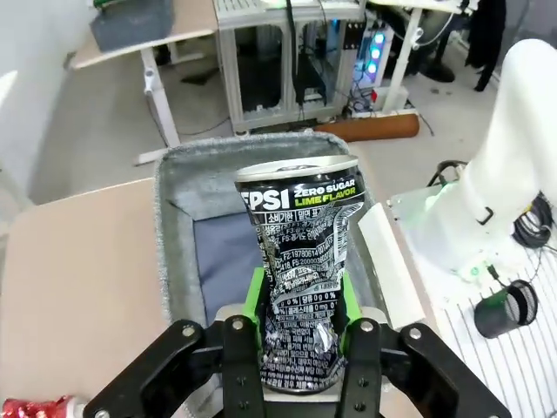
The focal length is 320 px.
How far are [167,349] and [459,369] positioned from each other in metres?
0.098

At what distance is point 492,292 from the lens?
0.486m

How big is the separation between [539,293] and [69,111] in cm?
269.2

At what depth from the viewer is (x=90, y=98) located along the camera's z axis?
6.383 feet

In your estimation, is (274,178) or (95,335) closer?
(274,178)

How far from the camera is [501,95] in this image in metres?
0.296

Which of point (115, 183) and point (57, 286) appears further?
point (115, 183)

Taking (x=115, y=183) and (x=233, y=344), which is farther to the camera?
(x=115, y=183)

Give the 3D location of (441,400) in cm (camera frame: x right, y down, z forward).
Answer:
(5.4, 6.1, 8.1)

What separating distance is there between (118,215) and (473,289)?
1.997 ft

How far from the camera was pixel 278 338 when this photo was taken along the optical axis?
0.138 meters

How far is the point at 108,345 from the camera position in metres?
0.319

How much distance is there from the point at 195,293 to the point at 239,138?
180 millimetres

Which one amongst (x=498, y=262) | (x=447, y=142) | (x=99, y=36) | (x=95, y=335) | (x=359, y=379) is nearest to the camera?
(x=359, y=379)

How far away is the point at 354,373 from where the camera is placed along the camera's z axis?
8.8 cm

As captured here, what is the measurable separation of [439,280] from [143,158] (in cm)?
156.7

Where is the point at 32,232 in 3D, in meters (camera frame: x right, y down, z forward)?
(-0.389, 0.030, 0.392)

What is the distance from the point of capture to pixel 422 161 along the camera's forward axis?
63.43 inches

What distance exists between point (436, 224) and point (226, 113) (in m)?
1.512

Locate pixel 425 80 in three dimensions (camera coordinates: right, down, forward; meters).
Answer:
(1.088, -0.985, 2.020)

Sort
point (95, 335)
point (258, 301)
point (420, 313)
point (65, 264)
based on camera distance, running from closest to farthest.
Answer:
point (258, 301)
point (420, 313)
point (95, 335)
point (65, 264)

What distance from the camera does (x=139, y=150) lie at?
167.1cm

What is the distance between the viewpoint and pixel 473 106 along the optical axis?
1904mm
